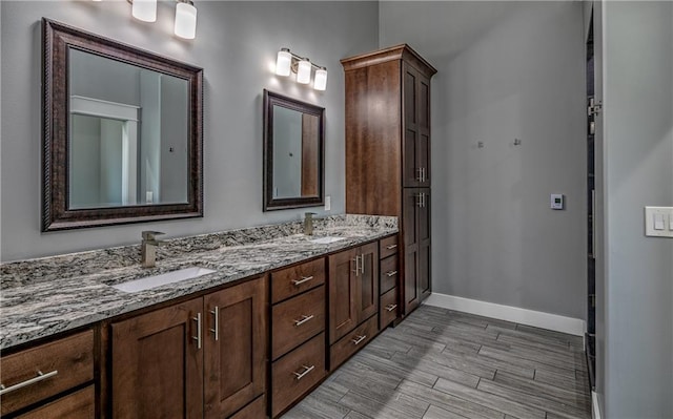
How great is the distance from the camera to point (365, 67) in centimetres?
324

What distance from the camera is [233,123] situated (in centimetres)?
226

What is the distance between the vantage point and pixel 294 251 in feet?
6.80

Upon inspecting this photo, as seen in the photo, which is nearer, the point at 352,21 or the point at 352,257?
the point at 352,257

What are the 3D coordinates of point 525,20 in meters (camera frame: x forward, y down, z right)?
(3.17, -1.68, 1.68)

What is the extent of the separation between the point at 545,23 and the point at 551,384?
288cm

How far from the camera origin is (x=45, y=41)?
1.45m

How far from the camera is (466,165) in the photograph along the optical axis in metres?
3.47

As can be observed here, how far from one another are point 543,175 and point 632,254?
1909 millimetres

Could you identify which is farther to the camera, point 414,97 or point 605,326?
point 414,97

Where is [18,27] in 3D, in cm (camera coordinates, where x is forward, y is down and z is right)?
(138, -70, -123)

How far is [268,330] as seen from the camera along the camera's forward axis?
1773 mm

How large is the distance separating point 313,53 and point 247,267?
2.07 m

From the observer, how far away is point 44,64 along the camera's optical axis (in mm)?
1447

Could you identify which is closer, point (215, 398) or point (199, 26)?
point (215, 398)

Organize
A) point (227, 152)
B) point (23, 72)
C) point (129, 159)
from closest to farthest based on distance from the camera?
point (23, 72), point (129, 159), point (227, 152)

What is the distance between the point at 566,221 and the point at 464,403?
6.13 feet

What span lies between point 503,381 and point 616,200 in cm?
144

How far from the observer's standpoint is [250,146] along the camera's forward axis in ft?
7.82

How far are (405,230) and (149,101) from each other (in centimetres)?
217

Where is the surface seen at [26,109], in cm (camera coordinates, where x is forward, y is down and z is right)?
(141, -39, -122)

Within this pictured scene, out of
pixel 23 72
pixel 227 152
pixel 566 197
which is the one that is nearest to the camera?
pixel 23 72

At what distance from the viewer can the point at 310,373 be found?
2.09m
